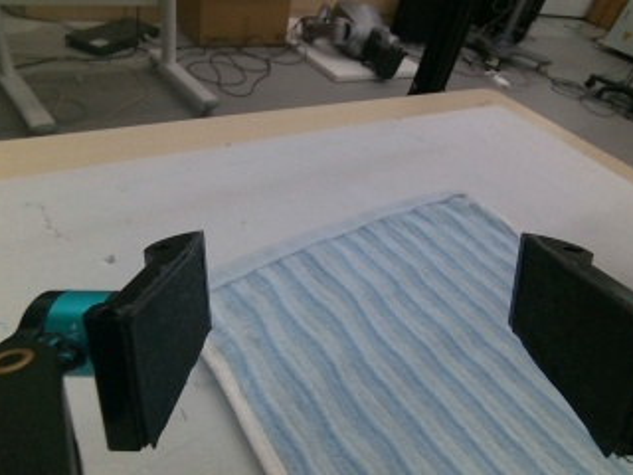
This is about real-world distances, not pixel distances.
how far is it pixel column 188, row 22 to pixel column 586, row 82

About 2816 mm

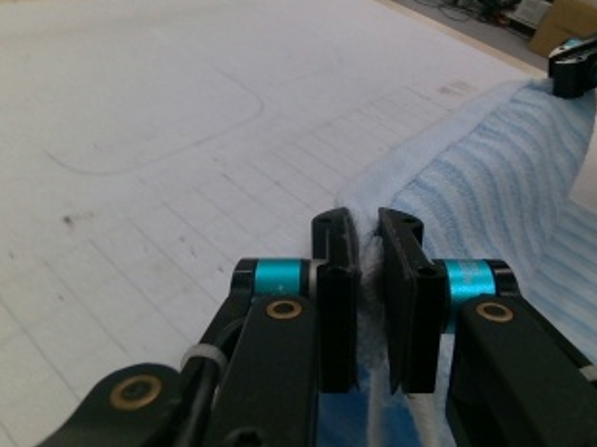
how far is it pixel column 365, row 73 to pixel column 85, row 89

About 238 mm

